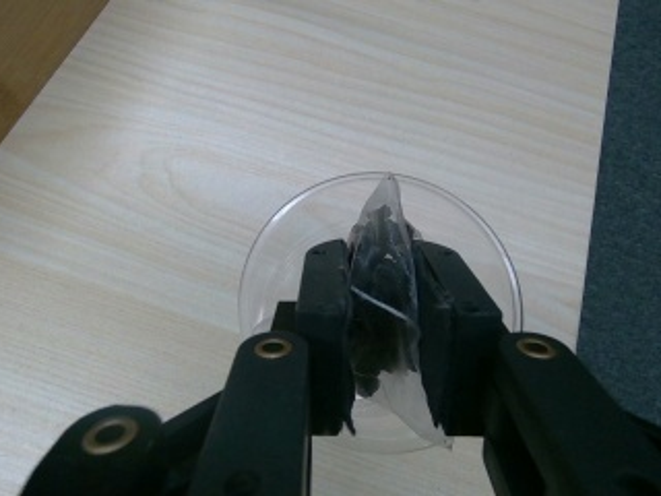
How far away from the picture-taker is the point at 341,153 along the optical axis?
0.23 meters

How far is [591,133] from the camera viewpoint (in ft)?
0.81

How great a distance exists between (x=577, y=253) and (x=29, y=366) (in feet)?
0.84

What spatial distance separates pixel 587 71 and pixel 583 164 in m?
0.07

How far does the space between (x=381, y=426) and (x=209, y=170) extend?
0.477 feet

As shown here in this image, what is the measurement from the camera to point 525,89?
0.833ft

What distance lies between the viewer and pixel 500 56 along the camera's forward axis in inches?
10.30

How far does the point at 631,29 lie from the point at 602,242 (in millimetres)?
655

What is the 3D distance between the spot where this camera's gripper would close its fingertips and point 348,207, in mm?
113

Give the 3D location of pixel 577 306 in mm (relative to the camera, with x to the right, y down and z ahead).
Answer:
(116, 28, 209)

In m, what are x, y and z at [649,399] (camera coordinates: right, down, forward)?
(0.623, 0.296, 0.858)

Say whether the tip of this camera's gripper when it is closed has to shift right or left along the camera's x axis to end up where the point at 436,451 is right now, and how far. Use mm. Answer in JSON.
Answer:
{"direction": "right", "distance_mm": 33}

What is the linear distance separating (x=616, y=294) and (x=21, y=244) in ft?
3.42

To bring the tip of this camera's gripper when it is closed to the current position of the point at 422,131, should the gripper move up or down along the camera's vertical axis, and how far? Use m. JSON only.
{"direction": "up", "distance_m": 0.069}

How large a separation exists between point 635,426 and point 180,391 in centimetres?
17.3

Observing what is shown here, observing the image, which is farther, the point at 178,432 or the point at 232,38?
the point at 232,38

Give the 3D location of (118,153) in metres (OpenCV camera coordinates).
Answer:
(-0.107, -0.048, 0.228)

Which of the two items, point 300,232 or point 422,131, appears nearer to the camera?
point 300,232

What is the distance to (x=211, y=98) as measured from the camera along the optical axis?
24.2cm

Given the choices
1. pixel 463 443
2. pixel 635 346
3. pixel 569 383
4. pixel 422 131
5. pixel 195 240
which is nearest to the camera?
pixel 569 383

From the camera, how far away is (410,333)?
0.09 metres

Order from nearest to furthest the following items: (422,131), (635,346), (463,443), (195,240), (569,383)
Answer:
1. (569,383)
2. (463,443)
3. (195,240)
4. (422,131)
5. (635,346)

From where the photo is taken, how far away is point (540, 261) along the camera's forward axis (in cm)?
21.7

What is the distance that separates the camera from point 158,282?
0.20 meters

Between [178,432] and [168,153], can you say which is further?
[168,153]

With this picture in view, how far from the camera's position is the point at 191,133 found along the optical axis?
0.23m

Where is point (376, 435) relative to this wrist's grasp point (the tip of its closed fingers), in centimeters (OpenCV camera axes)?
(0.8, 7.1, 7.2)
